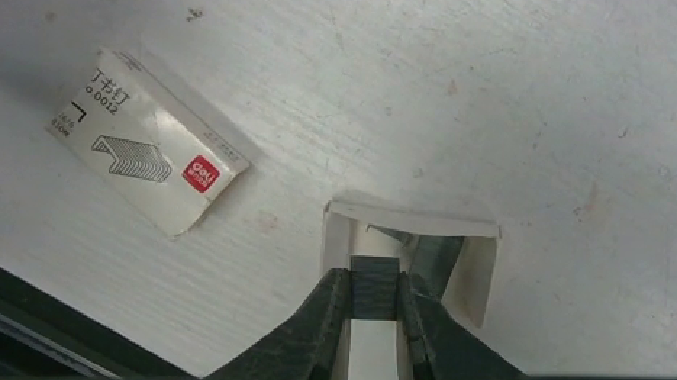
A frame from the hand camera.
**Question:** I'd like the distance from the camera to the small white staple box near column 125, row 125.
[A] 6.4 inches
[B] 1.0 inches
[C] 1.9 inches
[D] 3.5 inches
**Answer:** [A]

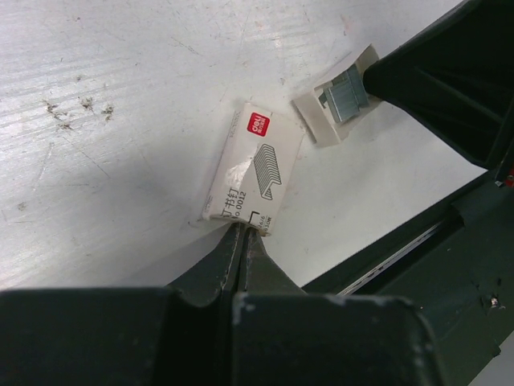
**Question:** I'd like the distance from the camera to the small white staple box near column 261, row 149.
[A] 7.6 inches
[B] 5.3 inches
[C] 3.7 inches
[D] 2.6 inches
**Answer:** [B]

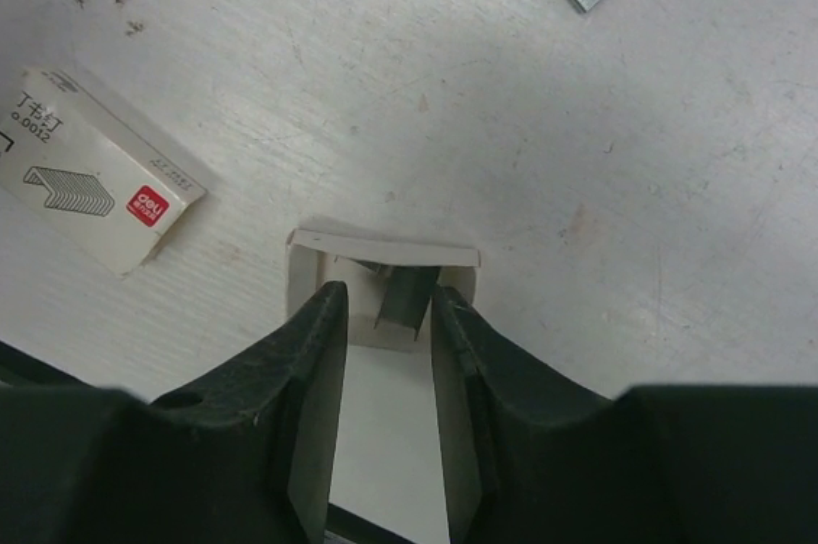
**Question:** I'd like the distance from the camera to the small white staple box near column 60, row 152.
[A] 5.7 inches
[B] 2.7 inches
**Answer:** [A]

